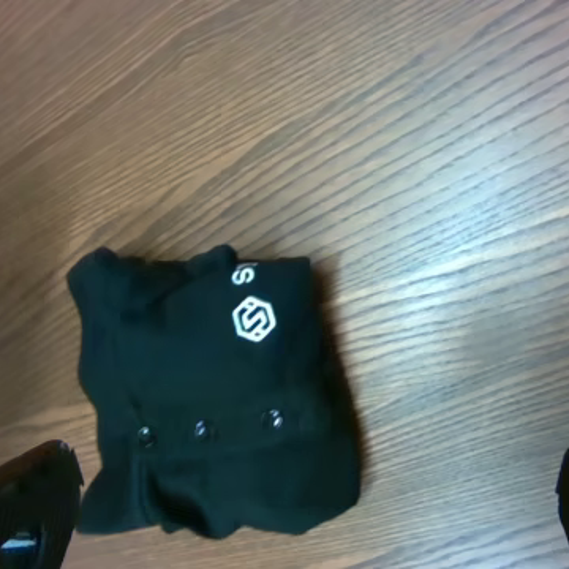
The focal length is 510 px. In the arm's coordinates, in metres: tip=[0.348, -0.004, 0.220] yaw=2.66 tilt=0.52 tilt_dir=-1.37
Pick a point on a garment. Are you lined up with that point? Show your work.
Garment: at (323, 514)
Spot straight below the gripper: (447, 327)
Error right in the picture: about -0.066 m
Error up in the picture: about -0.110 m
Picture right, in the arm's axes = (cos(yaw), sin(yaw)) = (cos(2.66), sin(2.66)) = (-0.886, 0.463)
Picture up, in the arm's axes = (-sin(yaw), cos(yaw)) = (-0.463, -0.886)
Move = error right * picture right + error up * picture up = -0.066 * (-0.886, 0.463) + (-0.110) * (-0.463, -0.886) = (0.109, 0.067) m
Goal = tip + move = (0.348, -0.004) + (0.109, 0.067) = (0.457, 0.063) m
Distance to move = sqrt(0.109^2 + 0.067^2) = 0.128 m
Lined up (within 0.02 m)? 0.128 >= 0.02, so no
